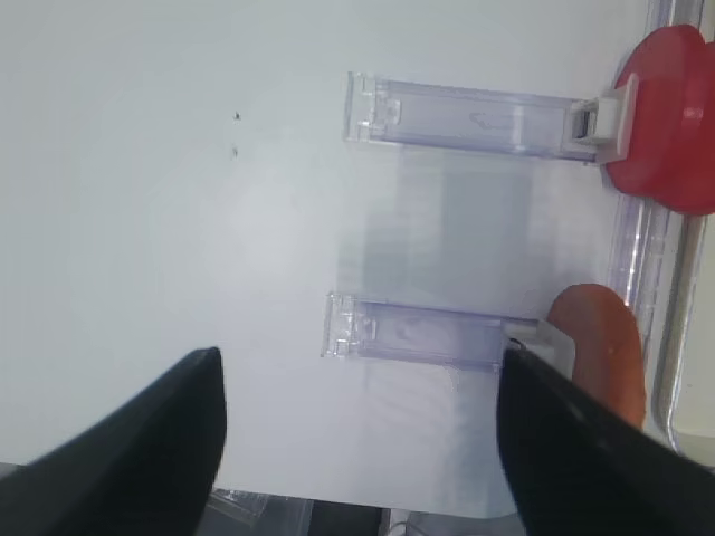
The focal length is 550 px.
### Which is closer to where the photo was taken from, the surface at (122, 508) or the surface at (408, 513)?
the surface at (122, 508)

### Tell me if the surface at (63, 20) is beyond 25 inches from the camera. True or false?
false

### Find the distance between the surface at (210, 132) and the camera.
12.7 inches

### How far off is the surface at (610, 175) from whoever took this picture?
11.7 inches

### What distance separates the surface at (48, 228) from the camera?
13.0 inches

### How far is the surface at (7, 61) from me, looking through this camera?
12.7 inches

